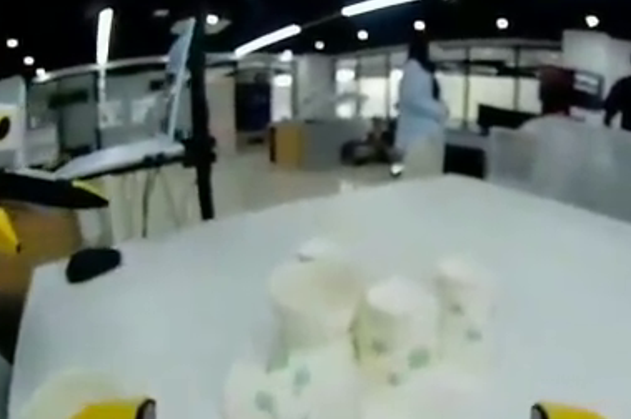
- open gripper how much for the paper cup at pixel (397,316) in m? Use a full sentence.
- A grasp on the paper cup at pixel (397,316) requires a jaw opening of about 0.057 metres.
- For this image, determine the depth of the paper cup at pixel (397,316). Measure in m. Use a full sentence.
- The camera is separated from the paper cup at pixel (397,316) by 0.225 metres.
